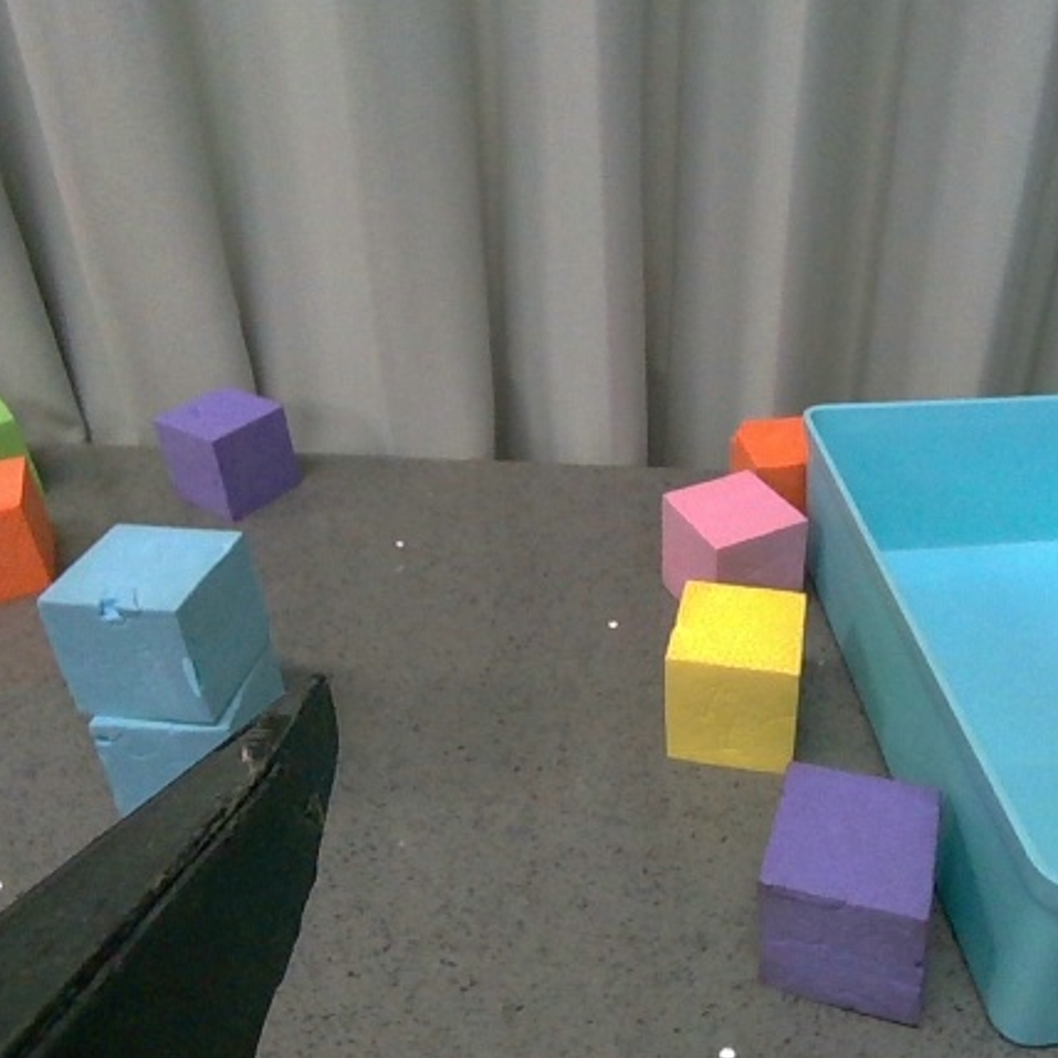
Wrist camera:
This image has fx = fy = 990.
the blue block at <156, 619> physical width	0.088 meters
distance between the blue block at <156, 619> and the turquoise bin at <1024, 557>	0.476 meters
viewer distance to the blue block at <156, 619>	0.372 meters
